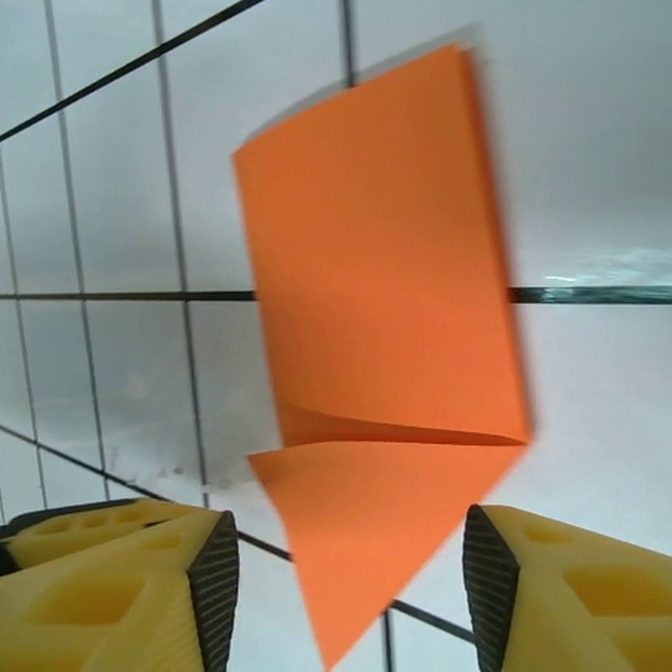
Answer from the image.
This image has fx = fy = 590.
At full length, the orange sheet measures close to 149 millimetres.
